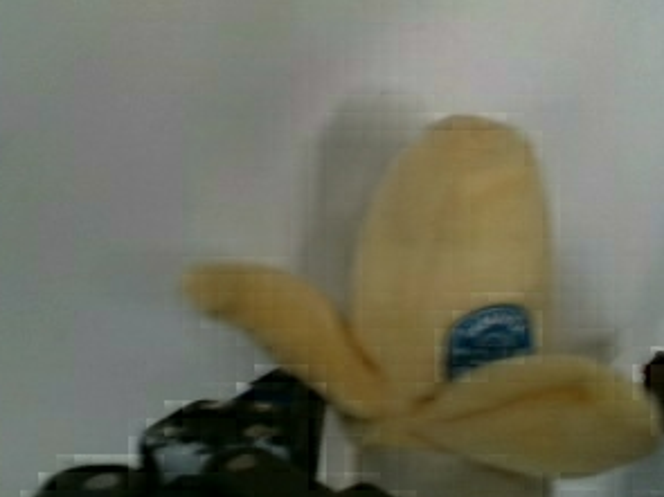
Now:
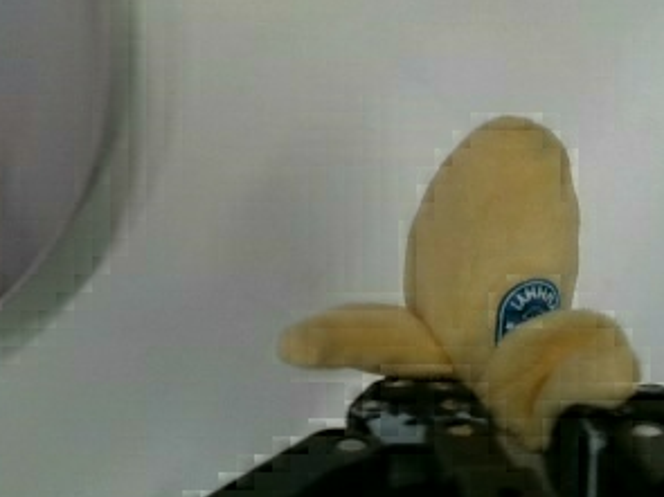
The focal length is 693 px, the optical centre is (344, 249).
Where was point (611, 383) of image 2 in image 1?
on the gripper
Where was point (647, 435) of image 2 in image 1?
on the gripper
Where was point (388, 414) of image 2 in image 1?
on the gripper
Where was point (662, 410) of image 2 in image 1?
on the gripper
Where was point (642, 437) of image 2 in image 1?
on the gripper
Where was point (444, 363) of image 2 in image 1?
moved
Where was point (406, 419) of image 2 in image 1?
on the gripper
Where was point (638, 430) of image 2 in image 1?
on the gripper
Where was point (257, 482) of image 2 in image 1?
on the gripper
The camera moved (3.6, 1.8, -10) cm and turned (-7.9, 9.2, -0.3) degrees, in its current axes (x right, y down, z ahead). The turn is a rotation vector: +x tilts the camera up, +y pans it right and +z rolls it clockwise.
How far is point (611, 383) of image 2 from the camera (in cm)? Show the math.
Same point in image 1: it moves with the camera, so can't triangulate
Estimated depth ≈ 13.8 cm
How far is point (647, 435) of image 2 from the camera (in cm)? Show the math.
Same point in image 1: it moves with the camera, so can't triangulate
Estimated depth ≈ 11.5 cm
